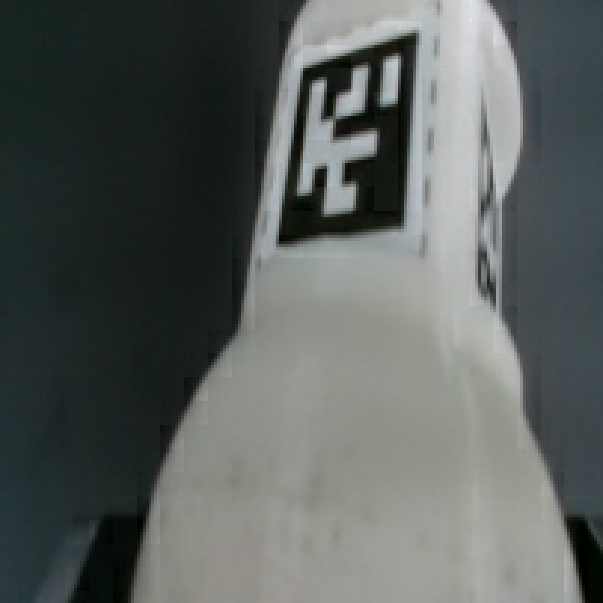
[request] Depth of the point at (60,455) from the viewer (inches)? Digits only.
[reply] 6.1
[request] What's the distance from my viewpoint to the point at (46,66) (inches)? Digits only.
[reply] 6.0
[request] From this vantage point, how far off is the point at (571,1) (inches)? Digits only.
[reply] 7.1
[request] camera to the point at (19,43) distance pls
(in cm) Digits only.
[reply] 15.1
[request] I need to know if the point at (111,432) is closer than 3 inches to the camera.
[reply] No
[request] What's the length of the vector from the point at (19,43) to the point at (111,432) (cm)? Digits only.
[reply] 7.6
